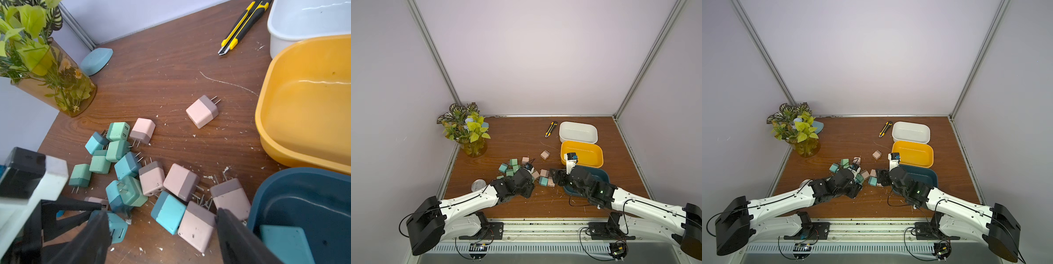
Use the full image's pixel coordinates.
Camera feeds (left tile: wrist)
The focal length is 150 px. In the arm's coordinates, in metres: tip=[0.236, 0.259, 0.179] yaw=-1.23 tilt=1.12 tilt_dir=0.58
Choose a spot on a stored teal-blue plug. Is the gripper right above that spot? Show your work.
Stored teal-blue plug: at (286, 243)
Going straight down, the gripper lands at: (206, 233)
Error right in the image ≈ 0.082 m
Error up in the image ≈ -0.011 m
Image right, in the arm's axes = (cos(yaw), sin(yaw)) = (cos(-1.23), sin(-1.23)) = (0.334, -0.942)
Image up, in the arm's axes = (-sin(yaw), cos(yaw)) = (0.942, 0.334)
Move = error right * image right + error up * image up = 0.082 * (0.334, -0.942) + (-0.011) * (0.942, 0.334) = (0.017, -0.081) m
New position = tip + move = (0.236, 0.259) + (0.017, -0.081) = (0.253, 0.178) m
Distance to move = sqrt(0.017^2 + (-0.081)^2) = 0.083 m
Lined up (within 0.02 m)? 0.083 >= 0.02, so no
